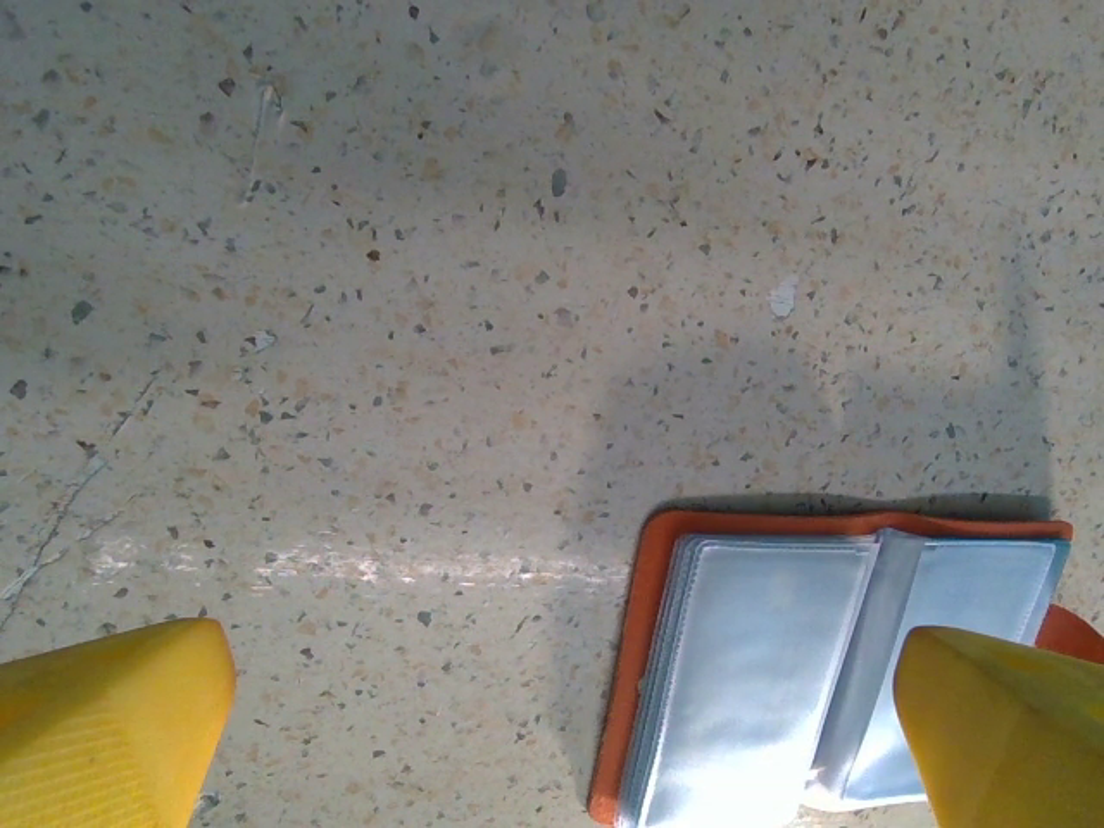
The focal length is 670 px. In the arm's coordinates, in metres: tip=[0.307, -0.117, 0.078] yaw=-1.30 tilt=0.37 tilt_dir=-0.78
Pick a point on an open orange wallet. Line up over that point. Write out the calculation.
Open orange wallet: at (759, 656)
Going straight down, the gripper lands at: (467, 482)
Gap right in the image ~ 0.075 m
Gap up in the image ~ -0.056 m
Image right, in the arm's axes = (cos(yaw), sin(yaw)) = (cos(-1.30), sin(-1.30)) = (0.267, -0.964)
Image up, in the arm's axes = (-sin(yaw), cos(yaw)) = (0.964, 0.267)
Move = gap right * image right + gap up * image up = 0.075 * (0.267, -0.964) + (-0.056) * (0.964, 0.267) = (-0.034, -0.087) m
Goal = tip + move = (0.307, -0.117) + (-0.034, -0.087) = (0.273, -0.204) m
Distance to move = sqrt((-0.034)**2 + (-0.087)**2) = 0.093 m
Lined up before moving (within 0.02 m)? 0.093 >= 0.02, so no
